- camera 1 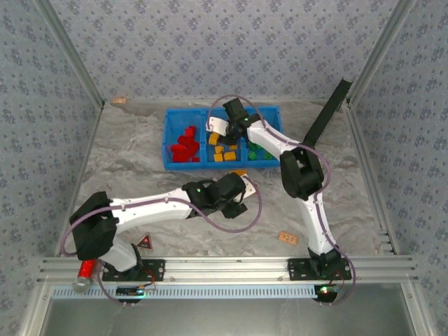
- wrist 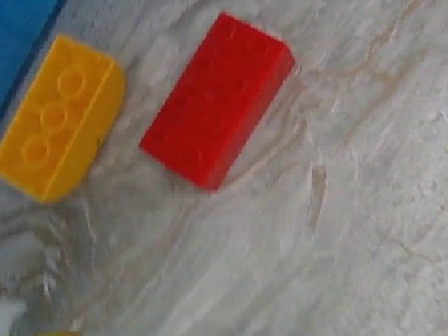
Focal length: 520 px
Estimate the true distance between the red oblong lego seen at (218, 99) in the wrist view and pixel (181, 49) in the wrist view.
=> ~43 mm
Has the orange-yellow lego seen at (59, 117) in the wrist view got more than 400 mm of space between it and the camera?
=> No
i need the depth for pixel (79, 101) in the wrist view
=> ~218 mm
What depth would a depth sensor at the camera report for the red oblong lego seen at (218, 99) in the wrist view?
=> ~199 mm
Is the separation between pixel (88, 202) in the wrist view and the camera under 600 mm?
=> Yes
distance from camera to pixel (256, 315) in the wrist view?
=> ~201 mm
